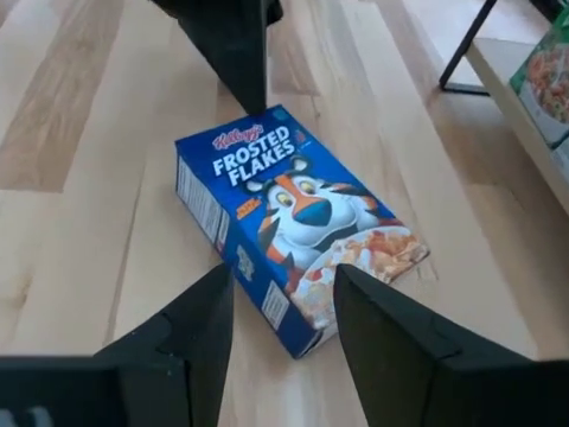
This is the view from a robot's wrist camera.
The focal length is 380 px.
What distance is the box @ (567, 78) from the robot's fingertips? Measure in centimeters. No need to be exact.
Answer:
24 centimeters, roughly.
